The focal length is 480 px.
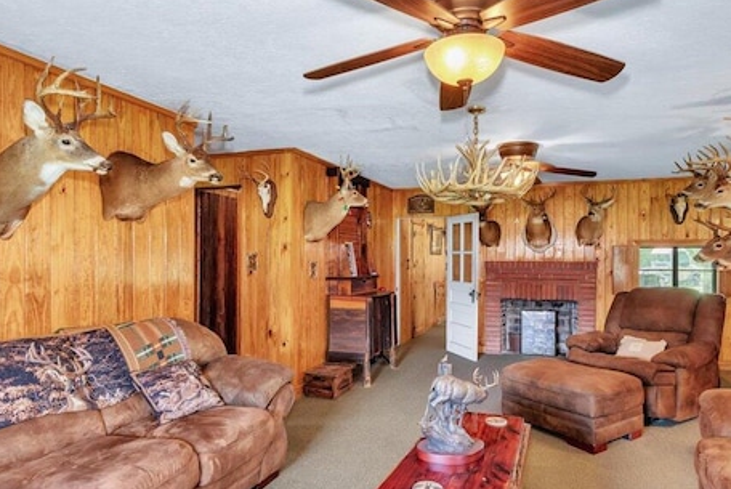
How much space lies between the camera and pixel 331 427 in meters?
3.91

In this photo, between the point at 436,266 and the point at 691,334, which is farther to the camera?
the point at 436,266

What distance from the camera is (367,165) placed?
5597 millimetres

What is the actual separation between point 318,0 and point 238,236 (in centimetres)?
335

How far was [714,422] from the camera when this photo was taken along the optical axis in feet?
7.68

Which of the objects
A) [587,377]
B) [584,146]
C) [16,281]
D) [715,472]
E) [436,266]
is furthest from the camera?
[436,266]

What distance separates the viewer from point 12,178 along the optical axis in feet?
8.30

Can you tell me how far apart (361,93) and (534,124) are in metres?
1.47

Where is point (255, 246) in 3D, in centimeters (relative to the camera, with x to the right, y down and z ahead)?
(-108, 2, 496)

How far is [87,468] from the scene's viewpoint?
6.68 ft

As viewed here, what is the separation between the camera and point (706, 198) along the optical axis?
3357 mm

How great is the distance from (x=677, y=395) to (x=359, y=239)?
384 centimetres

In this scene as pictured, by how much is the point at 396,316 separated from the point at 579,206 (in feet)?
9.59

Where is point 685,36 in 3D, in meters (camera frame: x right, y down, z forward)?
(1.51, -0.98, 2.19)

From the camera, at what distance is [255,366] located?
3.09m

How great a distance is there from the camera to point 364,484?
2904mm

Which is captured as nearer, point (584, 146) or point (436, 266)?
point (584, 146)

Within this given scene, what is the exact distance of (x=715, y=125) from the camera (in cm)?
364

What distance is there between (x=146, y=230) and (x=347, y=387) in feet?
8.19

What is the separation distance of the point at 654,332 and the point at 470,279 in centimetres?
247

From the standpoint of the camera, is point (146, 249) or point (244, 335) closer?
point (146, 249)

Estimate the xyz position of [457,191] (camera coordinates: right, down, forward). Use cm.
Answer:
(66, -37, 341)

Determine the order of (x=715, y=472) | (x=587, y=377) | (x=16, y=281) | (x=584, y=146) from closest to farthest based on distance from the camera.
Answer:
(x=715, y=472) < (x=16, y=281) < (x=587, y=377) < (x=584, y=146)
